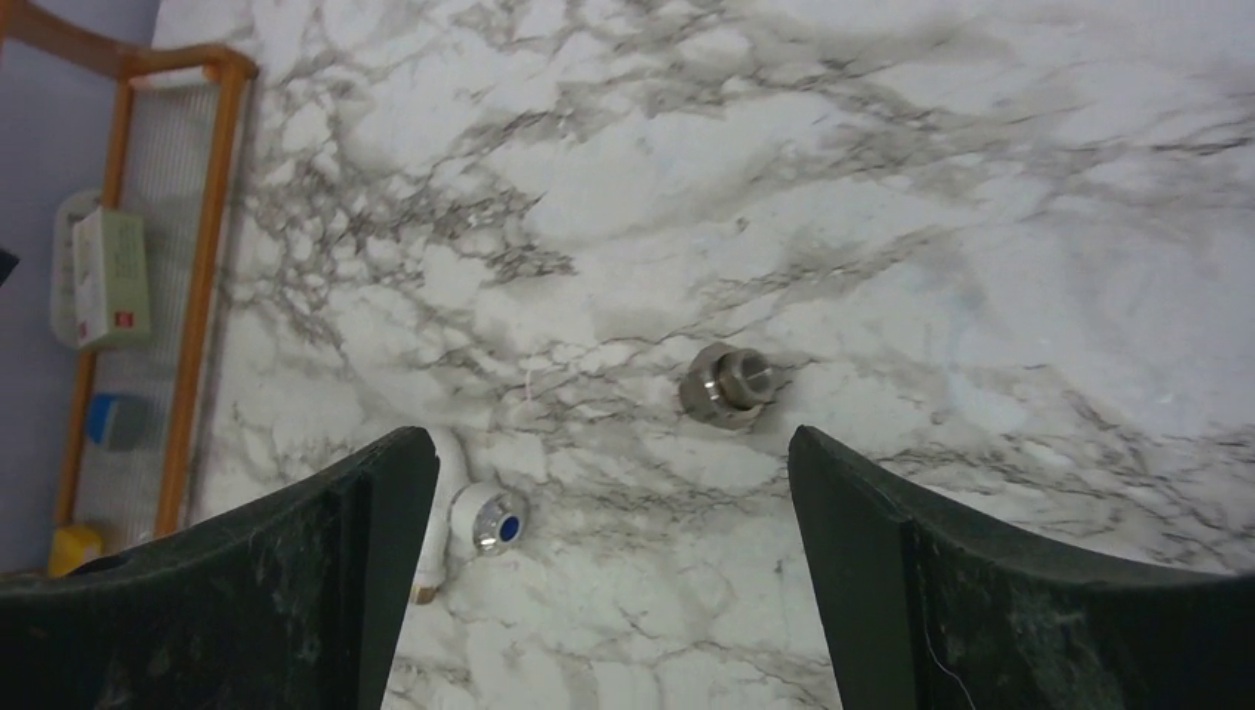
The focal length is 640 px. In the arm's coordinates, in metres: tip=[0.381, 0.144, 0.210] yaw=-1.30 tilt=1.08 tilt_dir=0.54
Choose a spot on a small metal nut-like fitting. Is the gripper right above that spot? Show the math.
Small metal nut-like fitting: pixel (730, 380)
Spot straight below the gripper: (797, 443)
Gap right in the image ≈ -0.021 m
Gap up in the image ≈ 0.029 m
Image right, in the arm's axes = (cos(yaw), sin(yaw)) = (cos(-1.30), sin(-1.30)) = (0.267, -0.964)
Image up, in the arm's axes = (-sin(yaw), cos(yaw)) = (0.964, 0.267)
Move = gap right * image right + gap up * image up = -0.021 * (0.267, -0.964) + 0.029 * (0.964, 0.267) = (0.022, 0.028) m
Goal = tip + move = (0.381, 0.144) + (0.022, 0.028) = (0.403, 0.172) m
Length of the move = sqrt(0.022^2 + 0.028^2) = 0.036 m
Lined up (within 0.02 m)? 0.036 >= 0.02, so no
